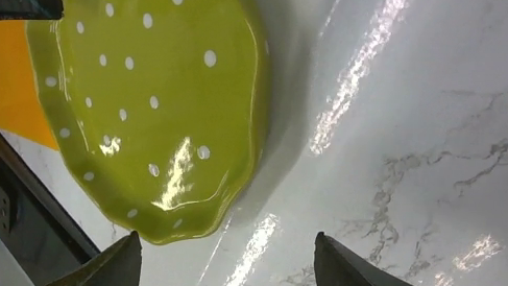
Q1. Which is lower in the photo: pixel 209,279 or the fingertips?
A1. pixel 209,279

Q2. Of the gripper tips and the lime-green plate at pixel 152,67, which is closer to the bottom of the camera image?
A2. the gripper tips

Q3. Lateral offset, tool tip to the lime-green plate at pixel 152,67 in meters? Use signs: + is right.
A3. -0.04

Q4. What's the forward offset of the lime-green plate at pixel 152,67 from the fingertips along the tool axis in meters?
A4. 0.12

